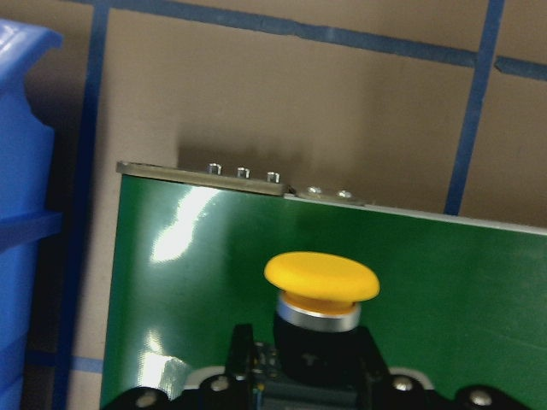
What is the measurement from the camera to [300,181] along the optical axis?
0.257 m

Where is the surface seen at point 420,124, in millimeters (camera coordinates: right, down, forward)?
(92, -53, 253)

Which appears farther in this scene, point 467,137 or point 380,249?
point 467,137

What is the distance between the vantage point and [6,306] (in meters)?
0.231

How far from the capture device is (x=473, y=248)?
194mm

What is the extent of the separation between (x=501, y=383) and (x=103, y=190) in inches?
10.02

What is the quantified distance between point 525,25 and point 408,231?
0.164 metres

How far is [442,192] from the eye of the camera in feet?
0.845

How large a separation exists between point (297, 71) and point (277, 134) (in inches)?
1.61

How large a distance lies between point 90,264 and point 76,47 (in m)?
0.139

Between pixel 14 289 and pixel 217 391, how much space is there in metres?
0.190

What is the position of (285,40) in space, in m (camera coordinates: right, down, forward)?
(0.006, -0.103, 0.246)

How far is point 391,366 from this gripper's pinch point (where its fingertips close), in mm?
66

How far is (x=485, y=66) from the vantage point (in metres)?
0.249

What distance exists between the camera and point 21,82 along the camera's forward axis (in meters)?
0.202

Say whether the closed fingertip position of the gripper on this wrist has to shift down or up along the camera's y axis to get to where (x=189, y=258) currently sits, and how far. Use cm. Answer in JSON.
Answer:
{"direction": "up", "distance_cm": 3.2}

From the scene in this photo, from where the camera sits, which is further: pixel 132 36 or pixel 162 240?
pixel 132 36

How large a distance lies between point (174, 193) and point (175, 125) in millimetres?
80

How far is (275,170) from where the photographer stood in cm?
25.6

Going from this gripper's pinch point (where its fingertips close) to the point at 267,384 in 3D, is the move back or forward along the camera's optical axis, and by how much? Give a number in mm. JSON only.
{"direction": "back", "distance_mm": 48}

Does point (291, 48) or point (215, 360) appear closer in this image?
point (215, 360)

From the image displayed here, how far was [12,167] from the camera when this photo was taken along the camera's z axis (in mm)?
209

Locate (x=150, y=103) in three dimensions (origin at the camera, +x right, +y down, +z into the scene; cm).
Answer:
(-7.9, -6.5, 25.0)

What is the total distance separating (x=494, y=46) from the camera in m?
0.247

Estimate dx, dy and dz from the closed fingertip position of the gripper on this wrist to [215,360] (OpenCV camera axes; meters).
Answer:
(-0.043, 0.020, 0.039)
